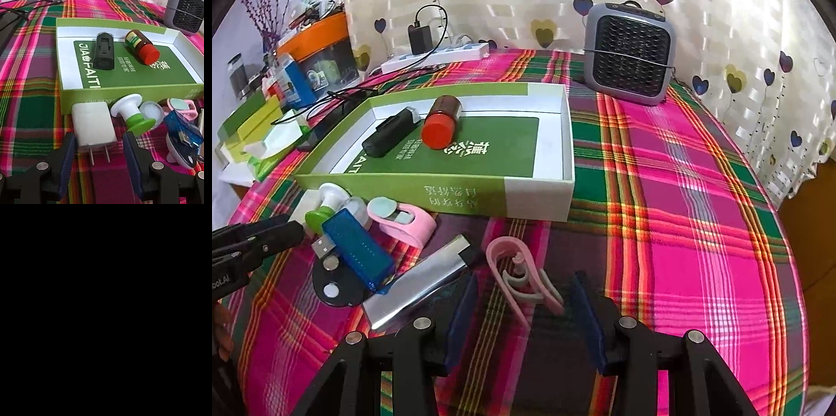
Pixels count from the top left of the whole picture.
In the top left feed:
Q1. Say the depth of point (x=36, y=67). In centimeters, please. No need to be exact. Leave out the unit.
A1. 18

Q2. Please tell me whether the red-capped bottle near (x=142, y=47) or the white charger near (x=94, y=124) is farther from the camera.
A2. red-capped bottle

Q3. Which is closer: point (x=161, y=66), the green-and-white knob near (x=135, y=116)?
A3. green-and-white knob near (x=135, y=116)

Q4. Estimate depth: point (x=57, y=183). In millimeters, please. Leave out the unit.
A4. 69

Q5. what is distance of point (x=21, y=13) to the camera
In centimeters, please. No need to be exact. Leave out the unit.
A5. 24

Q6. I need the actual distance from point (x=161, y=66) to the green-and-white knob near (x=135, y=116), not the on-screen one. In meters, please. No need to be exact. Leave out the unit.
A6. 0.13

